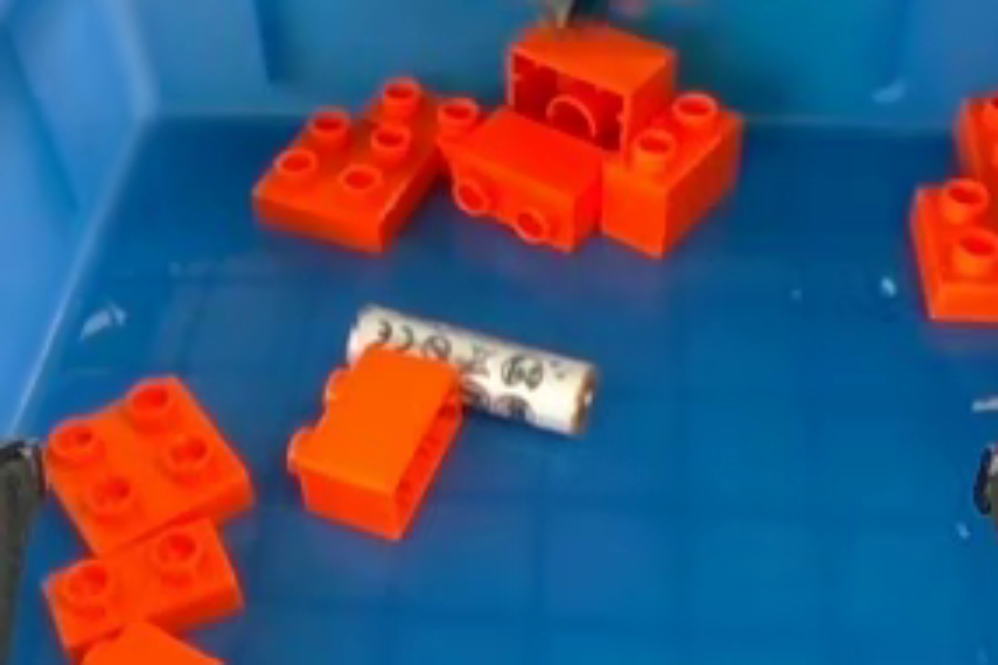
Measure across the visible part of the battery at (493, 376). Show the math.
Physical size ~ 4.7 cm
Edge pixels: (348, 337), (588, 402)
Apparent size = sqrt((588 - 348)**2 + (402 - 337)**2) = 249 px
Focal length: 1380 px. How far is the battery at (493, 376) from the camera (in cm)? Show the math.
Distance = focal length * physical size / apparent size = 1380 * 4.7 / 249 = 26.0 cm
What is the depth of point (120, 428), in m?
0.252
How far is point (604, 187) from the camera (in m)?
0.280
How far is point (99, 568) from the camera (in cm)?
22.8
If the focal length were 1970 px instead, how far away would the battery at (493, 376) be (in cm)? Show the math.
Distance = focal length * physical size / apparent size = 1970 * 4.7 / 249 = 37.2 cm
